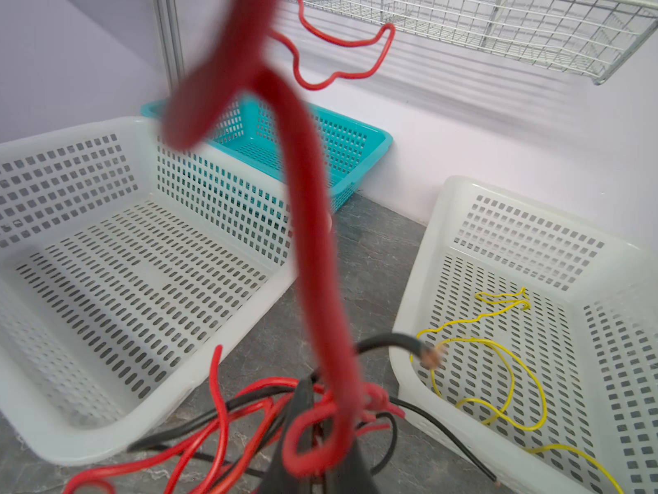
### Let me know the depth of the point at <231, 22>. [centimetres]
6.1 centimetres

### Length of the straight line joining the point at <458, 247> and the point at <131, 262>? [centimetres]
46.5 centimetres

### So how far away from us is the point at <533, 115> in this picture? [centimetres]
39.5 centimetres

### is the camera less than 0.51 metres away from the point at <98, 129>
Yes

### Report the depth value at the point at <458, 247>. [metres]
0.453 metres

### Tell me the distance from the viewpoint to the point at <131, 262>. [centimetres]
32.7 centimetres

